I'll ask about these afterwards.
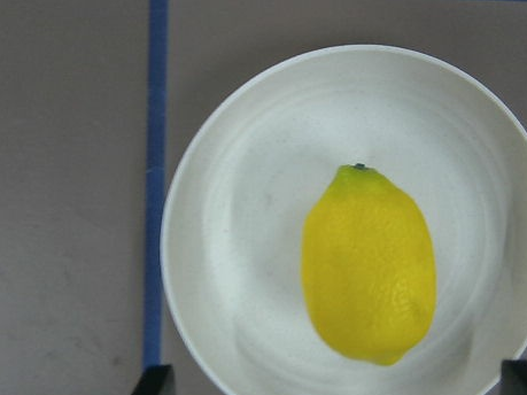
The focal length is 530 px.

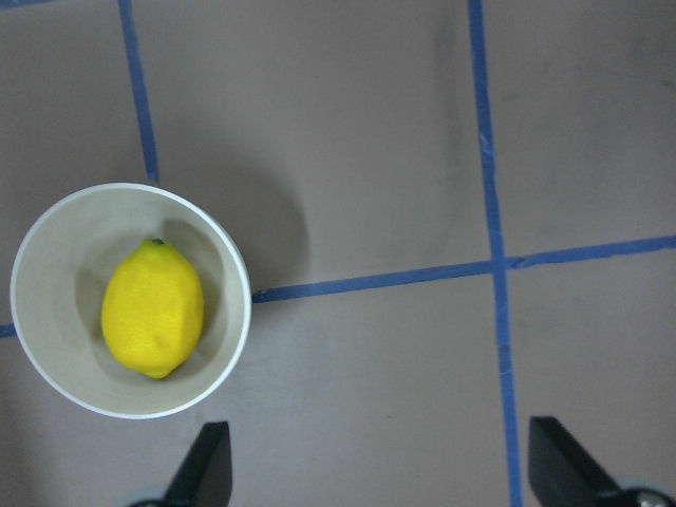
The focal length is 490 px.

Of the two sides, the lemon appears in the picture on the left.
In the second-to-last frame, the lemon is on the right.
